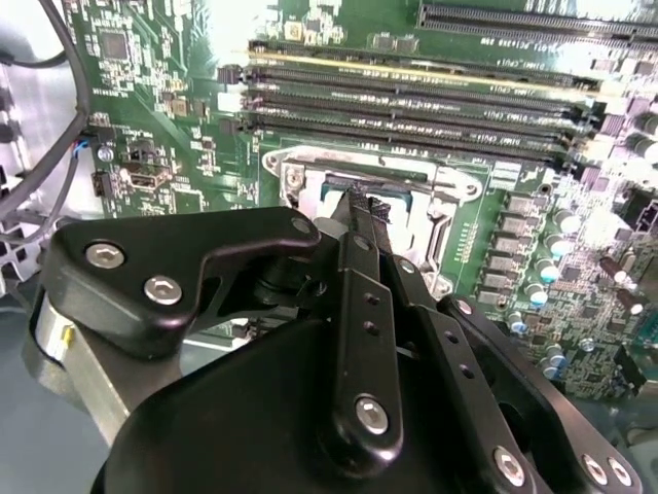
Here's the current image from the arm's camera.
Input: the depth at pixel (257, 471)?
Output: Approximately 2.2 in
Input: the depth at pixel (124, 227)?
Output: Approximately 3.2 in
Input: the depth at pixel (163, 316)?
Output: Approximately 2.6 in
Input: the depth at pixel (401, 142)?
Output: Approximately 7.1 in
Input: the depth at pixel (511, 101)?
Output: Approximately 6.5 in
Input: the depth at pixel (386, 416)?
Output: Approximately 2.5 in
